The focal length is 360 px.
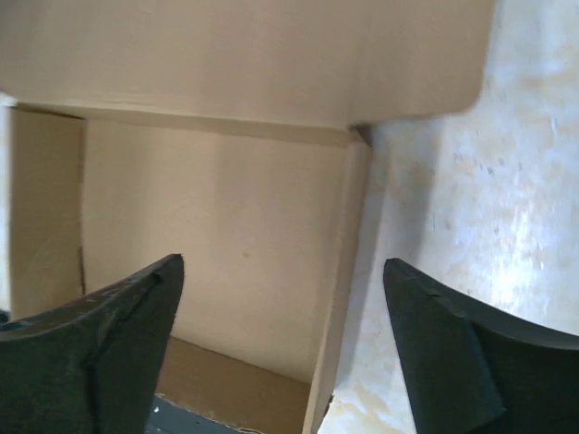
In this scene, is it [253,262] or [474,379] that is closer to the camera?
[474,379]

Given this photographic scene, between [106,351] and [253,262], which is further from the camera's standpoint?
[253,262]

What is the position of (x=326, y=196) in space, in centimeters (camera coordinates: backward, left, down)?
(-25.0, -2.5, -1.4)

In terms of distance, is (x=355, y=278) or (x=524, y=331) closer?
(x=524, y=331)

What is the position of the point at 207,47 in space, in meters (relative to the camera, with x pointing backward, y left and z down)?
(-0.219, 0.050, -0.103)

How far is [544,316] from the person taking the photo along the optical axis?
213 mm

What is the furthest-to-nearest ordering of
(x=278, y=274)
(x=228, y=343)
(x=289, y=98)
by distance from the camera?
1. (x=228, y=343)
2. (x=278, y=274)
3. (x=289, y=98)

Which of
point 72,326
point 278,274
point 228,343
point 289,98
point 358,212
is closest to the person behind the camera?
point 72,326

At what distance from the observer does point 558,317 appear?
0.210 metres

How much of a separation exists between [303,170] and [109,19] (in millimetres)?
167

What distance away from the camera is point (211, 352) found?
11.81 inches

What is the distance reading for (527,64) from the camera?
7.94 inches

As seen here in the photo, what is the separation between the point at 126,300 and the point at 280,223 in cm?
17.2

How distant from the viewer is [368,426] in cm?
26.0

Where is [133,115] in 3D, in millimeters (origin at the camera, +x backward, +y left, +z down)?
(-257, 111, -72)

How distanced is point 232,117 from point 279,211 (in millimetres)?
82

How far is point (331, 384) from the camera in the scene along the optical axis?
9.75 inches

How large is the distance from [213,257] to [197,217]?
34 mm

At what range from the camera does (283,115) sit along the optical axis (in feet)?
0.649

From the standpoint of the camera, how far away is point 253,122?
20.5cm

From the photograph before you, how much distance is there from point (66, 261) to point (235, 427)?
21.9 cm

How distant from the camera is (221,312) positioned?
29.3 centimetres

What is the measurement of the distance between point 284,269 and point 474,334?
7.61 inches
